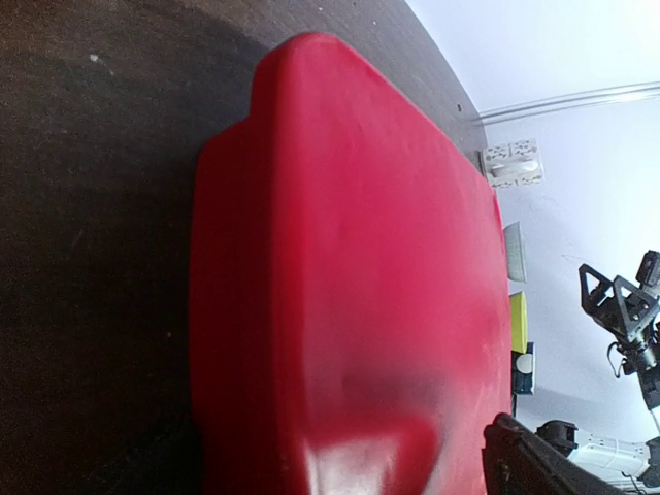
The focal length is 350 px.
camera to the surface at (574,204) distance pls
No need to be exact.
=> about 71 centimeters
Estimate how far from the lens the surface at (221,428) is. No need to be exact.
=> about 8 centimeters
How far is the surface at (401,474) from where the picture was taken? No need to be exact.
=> about 8 centimeters
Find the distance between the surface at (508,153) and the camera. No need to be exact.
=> about 58 centimeters
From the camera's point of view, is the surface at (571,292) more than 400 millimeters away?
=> yes
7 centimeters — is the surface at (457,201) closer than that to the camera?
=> no
